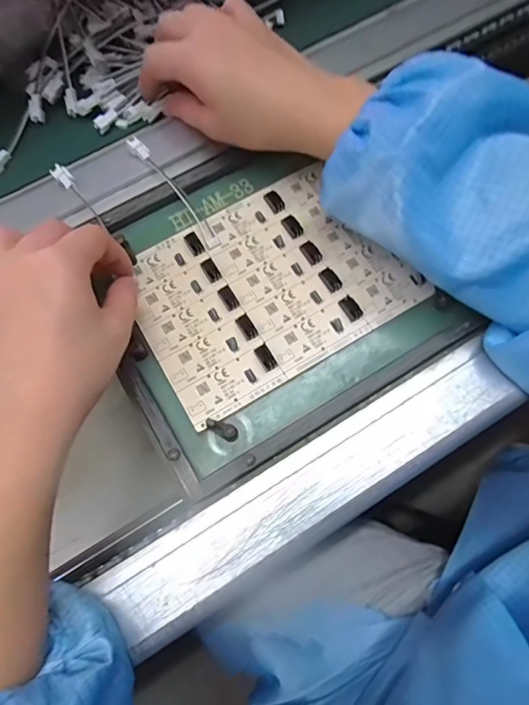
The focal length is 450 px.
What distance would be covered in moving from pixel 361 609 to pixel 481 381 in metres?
0.274

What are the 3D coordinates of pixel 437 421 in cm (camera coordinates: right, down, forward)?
(10.3, 4.1, 26.6)

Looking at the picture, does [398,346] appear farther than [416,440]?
Yes

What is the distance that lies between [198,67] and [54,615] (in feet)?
1.032

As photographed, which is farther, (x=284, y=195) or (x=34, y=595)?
(x=284, y=195)

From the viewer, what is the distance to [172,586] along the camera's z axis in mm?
241

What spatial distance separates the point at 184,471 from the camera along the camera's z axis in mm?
260

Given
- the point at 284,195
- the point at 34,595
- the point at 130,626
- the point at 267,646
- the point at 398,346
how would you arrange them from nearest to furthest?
the point at 34,595 → the point at 130,626 → the point at 398,346 → the point at 284,195 → the point at 267,646

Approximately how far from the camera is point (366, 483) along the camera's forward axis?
256 millimetres

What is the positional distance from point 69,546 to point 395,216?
33.3 cm

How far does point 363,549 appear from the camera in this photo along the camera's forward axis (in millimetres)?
469

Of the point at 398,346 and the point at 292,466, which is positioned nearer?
the point at 292,466

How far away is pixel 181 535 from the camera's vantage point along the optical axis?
0.821ft

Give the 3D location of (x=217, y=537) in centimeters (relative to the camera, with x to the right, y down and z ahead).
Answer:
(-2.6, 10.3, 24.8)

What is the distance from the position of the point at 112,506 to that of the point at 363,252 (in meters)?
0.293

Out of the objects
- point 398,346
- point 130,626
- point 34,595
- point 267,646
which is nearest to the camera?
point 34,595

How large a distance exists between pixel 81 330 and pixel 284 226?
160 mm

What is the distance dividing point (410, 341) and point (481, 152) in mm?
115

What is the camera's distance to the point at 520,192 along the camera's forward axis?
233 mm

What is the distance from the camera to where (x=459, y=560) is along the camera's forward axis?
17.82 inches

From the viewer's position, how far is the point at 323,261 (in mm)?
305

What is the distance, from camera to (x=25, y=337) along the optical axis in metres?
0.207

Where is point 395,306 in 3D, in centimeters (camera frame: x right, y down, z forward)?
(8.7, -3.1, 29.8)
